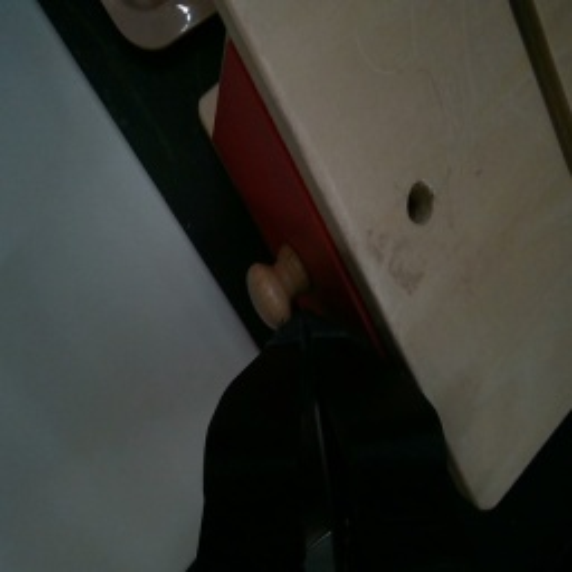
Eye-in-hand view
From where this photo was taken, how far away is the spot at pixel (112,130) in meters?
around 0.178 m
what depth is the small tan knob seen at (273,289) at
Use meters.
around 0.132 m
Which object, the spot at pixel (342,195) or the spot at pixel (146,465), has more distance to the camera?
the spot at pixel (146,465)
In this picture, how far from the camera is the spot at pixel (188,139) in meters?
around 0.187 m
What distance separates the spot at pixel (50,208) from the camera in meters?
around 0.173 m
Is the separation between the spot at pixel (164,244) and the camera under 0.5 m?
yes
